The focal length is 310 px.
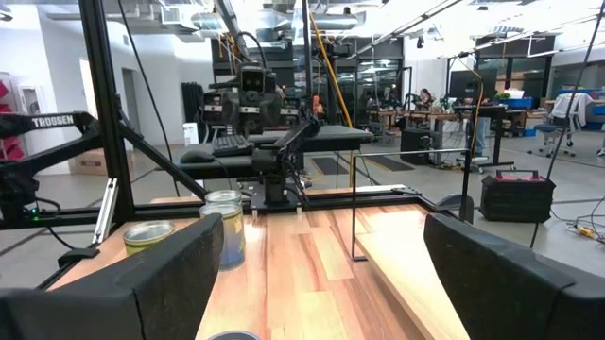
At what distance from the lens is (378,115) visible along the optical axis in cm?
492.1

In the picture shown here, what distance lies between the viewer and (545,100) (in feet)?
15.70

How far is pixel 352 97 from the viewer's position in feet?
16.14

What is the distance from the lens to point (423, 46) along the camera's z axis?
481.1 centimetres

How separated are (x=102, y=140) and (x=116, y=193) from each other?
12.1 cm

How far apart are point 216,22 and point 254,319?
514.4cm

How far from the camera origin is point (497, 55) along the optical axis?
475.9 centimetres

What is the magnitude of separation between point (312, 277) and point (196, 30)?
5116mm

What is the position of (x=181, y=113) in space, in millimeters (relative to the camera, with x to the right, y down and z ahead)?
(-1936, -947, 5000)

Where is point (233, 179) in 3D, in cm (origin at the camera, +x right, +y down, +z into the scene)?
(-23.6, 2.9, 107.7)

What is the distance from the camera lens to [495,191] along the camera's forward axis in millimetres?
2470

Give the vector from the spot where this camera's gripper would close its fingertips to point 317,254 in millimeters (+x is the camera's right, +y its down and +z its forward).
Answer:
(19, 127, 432)

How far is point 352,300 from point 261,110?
35.2 centimetres

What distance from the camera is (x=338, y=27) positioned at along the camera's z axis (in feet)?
15.76

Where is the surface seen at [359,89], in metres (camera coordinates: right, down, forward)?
(0.952, -1.328, 4.930)

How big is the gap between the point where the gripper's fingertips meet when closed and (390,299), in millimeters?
361

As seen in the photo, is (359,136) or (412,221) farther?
(359,136)

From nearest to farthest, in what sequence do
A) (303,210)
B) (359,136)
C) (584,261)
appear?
(303,210), (359,136), (584,261)

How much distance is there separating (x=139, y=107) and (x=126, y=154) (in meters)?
5.02

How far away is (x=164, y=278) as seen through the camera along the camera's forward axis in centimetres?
6.6

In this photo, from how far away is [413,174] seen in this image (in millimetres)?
3877

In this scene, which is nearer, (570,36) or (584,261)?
(584,261)

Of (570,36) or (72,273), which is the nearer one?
(72,273)

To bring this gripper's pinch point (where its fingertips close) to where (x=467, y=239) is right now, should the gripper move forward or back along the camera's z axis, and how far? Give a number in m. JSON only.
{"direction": "back", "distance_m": 0.024}

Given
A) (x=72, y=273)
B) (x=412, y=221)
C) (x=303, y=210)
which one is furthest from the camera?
(x=303, y=210)

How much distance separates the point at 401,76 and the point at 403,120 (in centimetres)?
70.9

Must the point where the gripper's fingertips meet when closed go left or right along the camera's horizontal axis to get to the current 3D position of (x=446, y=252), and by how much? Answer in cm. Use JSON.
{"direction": "right", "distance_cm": 3.5}
